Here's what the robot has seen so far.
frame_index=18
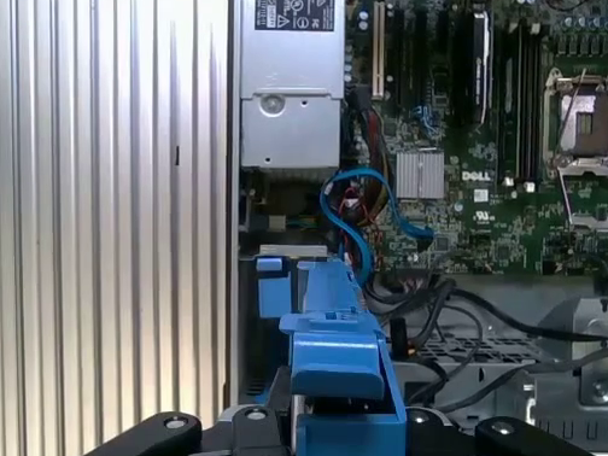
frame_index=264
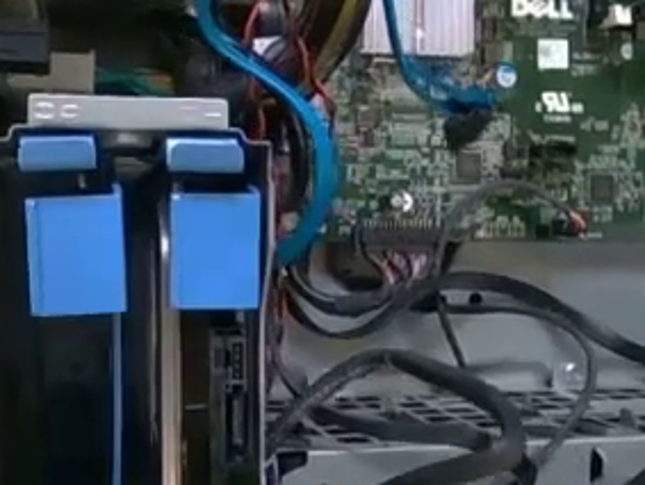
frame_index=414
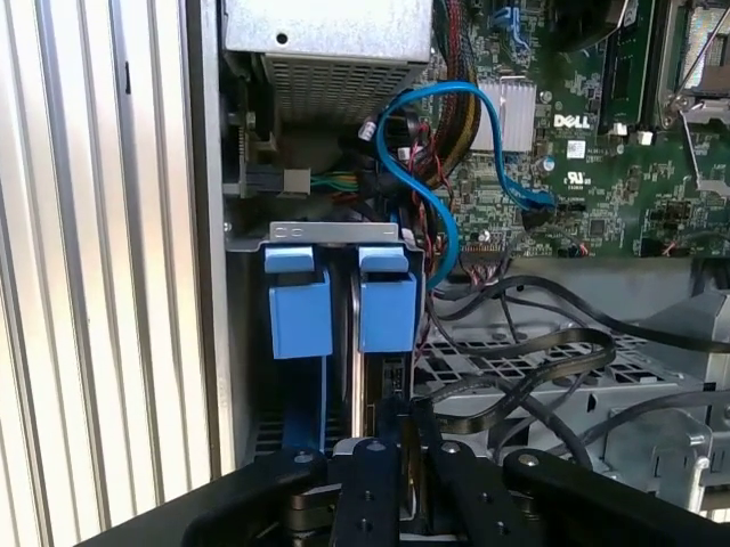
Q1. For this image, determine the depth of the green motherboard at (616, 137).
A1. 0.306m

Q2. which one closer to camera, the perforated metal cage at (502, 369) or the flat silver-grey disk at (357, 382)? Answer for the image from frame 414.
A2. The flat silver-grey disk

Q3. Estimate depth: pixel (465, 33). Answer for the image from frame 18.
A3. 0.409m

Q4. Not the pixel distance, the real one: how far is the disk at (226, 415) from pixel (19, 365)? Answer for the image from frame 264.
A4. 0.142m

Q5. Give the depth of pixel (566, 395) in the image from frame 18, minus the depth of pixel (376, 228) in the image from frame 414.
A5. 0.219m

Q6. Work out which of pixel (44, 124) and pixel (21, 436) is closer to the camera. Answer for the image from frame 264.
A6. Pixel (44, 124)

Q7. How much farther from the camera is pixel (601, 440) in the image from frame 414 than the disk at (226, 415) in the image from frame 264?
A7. 0.048m

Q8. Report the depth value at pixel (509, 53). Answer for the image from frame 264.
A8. 0.369m

